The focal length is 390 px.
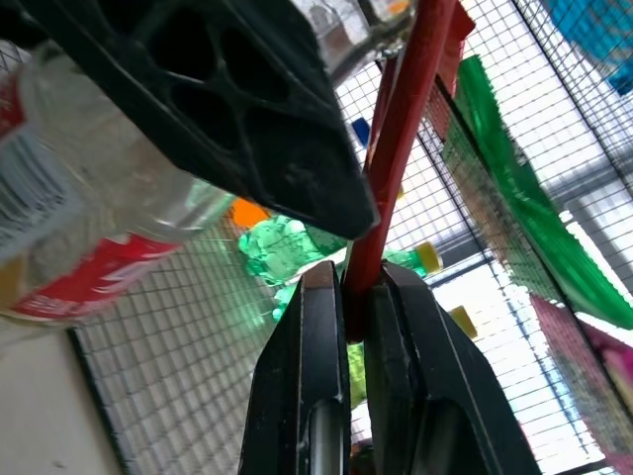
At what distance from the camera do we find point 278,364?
0.066 metres

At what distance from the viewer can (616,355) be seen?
179 millimetres

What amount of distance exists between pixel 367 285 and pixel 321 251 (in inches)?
10.19

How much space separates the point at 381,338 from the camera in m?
0.070

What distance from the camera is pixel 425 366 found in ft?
0.204

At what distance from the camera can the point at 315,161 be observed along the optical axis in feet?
0.205

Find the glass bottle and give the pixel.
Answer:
(94, 212)

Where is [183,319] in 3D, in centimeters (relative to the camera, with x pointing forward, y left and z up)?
(25.0, 8.3, -5.4)

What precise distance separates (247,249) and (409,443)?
0.320 metres

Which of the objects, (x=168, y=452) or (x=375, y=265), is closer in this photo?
(x=375, y=265)

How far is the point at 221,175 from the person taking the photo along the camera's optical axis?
64 mm

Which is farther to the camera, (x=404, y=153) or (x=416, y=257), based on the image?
(x=416, y=257)

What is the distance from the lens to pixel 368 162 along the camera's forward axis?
0.082 meters

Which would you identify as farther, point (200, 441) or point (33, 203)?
point (200, 441)

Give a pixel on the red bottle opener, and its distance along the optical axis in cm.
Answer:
(401, 130), 7.7 cm

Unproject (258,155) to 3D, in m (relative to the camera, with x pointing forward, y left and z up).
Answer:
(0.062, 0.008, 0.013)

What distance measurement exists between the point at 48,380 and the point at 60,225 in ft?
0.299

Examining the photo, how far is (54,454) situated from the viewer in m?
0.144

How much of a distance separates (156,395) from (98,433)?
0.039 metres
